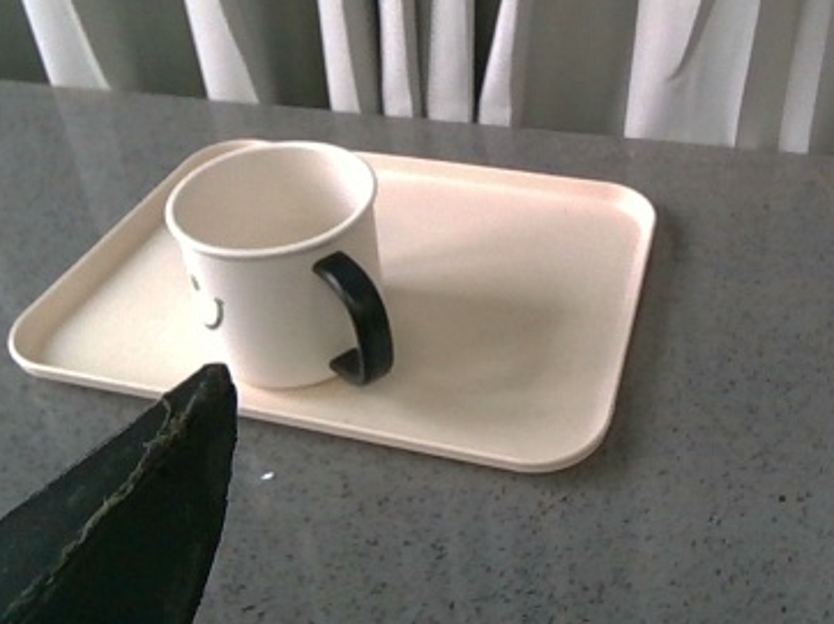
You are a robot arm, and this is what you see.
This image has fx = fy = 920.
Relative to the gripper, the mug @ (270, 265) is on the left.
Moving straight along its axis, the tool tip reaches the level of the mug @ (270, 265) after 0.24 meters.
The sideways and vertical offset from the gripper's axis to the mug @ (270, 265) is 0.12 meters to the left and 0.15 meters down.
